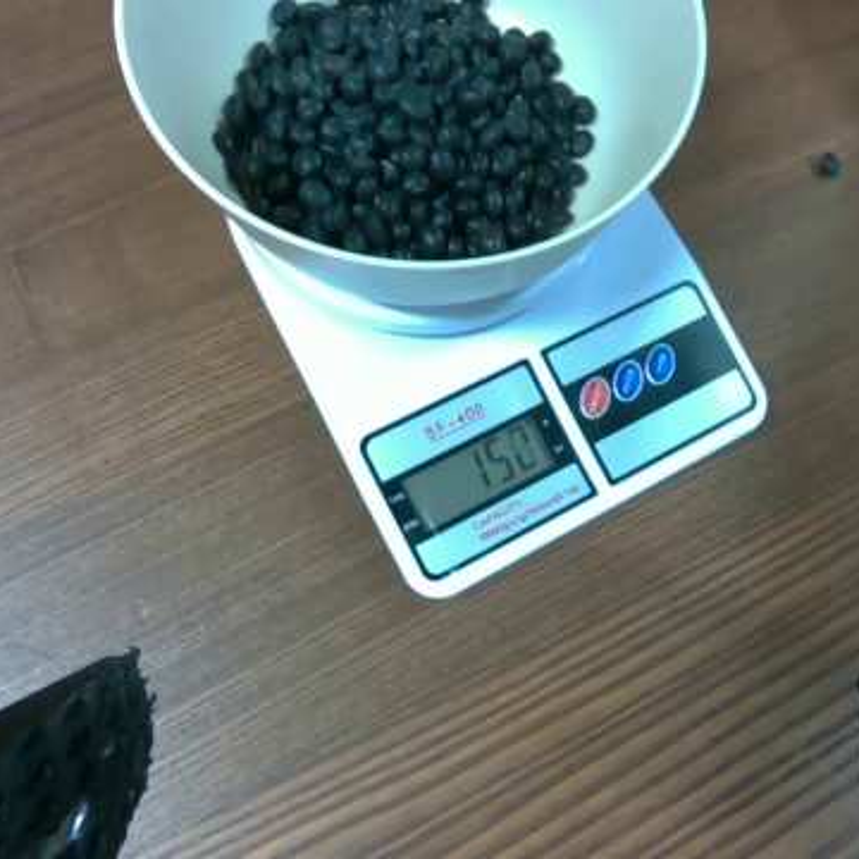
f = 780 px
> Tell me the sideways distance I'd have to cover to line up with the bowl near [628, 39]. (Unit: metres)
right by 0.035 m
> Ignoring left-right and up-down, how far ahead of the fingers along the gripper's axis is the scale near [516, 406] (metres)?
0.183 m
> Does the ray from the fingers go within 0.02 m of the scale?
no
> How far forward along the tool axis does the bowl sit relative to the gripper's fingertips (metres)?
0.227 m
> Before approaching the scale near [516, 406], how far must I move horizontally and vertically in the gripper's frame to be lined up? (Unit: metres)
left by 0.004 m, down by 0.042 m
